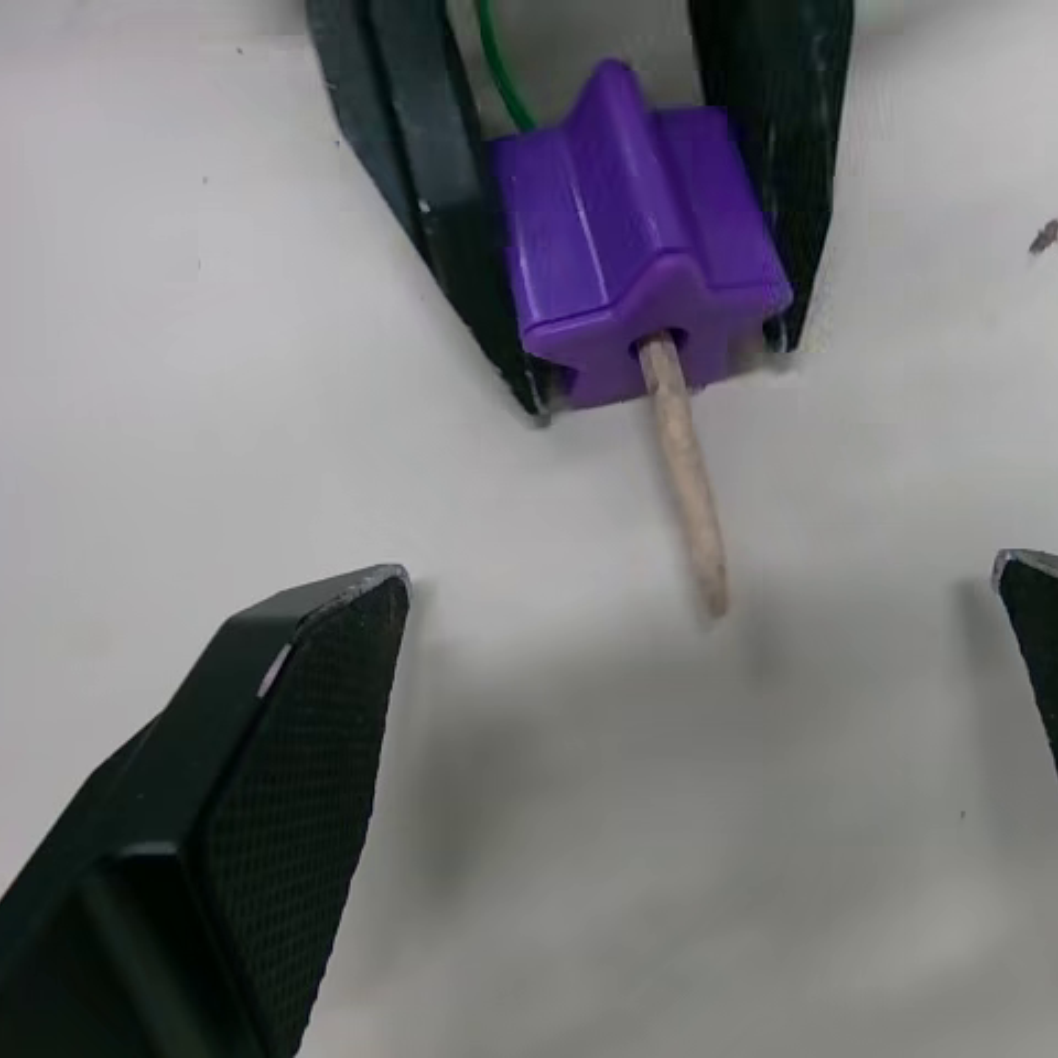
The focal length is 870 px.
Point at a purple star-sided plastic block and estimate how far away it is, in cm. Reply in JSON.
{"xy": [629, 236], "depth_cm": 9.6}
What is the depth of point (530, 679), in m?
0.109
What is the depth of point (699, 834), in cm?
10.5
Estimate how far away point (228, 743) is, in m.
0.062
